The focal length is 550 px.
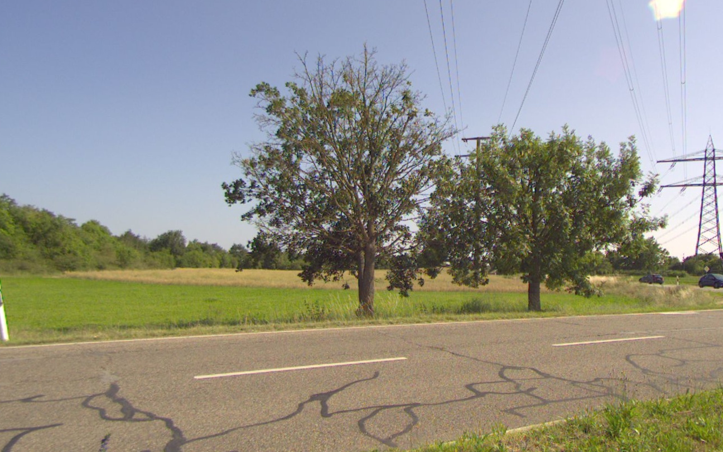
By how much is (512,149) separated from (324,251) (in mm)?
6308

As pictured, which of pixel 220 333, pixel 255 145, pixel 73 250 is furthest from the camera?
pixel 73 250

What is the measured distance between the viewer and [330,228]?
51.5 ft

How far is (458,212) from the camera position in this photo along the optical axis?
1769 centimetres

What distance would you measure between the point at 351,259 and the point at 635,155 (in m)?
9.20

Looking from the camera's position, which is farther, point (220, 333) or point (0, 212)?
point (0, 212)

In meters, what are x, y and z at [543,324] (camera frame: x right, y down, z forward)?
(3.93, 2.03, 11.56)

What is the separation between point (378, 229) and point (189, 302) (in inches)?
570

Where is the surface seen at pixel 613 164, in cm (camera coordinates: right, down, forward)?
(842, -198, 1801)

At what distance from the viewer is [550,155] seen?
1842cm

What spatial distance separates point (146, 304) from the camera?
24.3 meters

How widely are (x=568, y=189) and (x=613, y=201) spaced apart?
1.67 m

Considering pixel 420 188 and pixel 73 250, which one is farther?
pixel 73 250

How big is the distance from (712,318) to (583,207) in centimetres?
467

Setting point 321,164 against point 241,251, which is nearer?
point 241,251

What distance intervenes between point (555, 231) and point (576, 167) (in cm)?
192

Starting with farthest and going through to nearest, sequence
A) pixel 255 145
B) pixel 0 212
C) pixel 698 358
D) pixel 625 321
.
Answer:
pixel 0 212
pixel 255 145
pixel 625 321
pixel 698 358

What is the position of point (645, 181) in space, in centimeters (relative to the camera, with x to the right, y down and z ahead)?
(862, -130, 1633)

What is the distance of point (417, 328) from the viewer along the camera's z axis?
34.7 ft

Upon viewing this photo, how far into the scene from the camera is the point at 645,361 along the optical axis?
7.48 metres

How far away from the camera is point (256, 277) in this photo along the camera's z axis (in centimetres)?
5515

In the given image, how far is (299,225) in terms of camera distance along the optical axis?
1507cm

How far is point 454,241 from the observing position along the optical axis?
15316 millimetres
